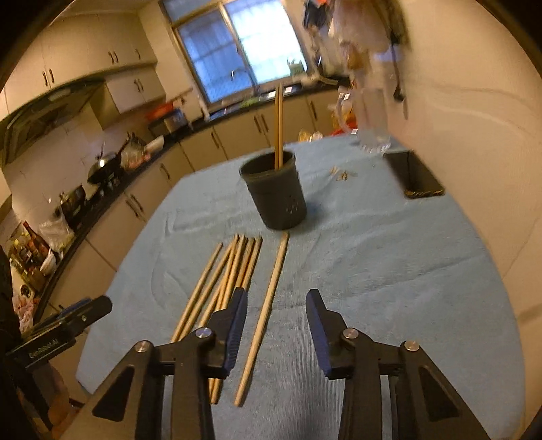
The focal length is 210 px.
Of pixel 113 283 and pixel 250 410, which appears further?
pixel 113 283

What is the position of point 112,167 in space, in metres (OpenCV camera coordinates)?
(-1.112, -0.497, 1.050)

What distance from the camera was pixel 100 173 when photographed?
986 mm

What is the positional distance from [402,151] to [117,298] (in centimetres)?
67.6

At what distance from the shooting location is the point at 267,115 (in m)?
1.305

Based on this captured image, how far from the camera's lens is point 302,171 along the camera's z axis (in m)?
0.431

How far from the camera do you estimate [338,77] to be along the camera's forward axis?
1.199 metres

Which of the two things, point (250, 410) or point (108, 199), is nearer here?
point (250, 410)

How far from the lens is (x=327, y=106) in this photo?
1.196 meters

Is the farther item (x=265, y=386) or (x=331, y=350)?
(x=265, y=386)

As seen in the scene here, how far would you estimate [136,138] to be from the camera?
1.488 metres

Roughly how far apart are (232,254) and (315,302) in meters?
0.209

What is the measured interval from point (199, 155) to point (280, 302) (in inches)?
66.38

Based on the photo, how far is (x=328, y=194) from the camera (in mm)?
343

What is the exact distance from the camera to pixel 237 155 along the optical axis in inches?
61.53

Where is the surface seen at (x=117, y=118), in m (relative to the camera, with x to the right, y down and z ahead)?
(-1.364, -1.046, 1.193)

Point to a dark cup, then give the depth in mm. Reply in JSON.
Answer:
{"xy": [276, 191], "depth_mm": 269}

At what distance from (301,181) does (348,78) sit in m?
1.258
